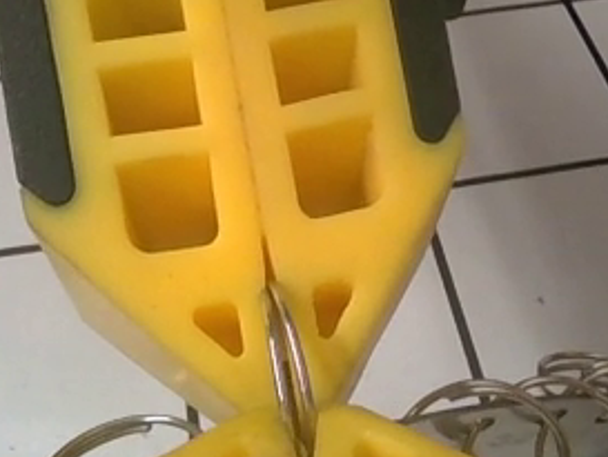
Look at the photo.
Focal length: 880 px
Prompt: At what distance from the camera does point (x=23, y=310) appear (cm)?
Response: 33.4

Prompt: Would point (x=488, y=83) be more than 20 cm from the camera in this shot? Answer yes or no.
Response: yes

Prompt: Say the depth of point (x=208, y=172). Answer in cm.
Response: 10.1

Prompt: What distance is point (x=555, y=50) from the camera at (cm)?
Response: 40.7

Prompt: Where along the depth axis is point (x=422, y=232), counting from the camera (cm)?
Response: 10.2

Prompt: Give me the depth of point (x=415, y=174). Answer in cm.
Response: 10.2

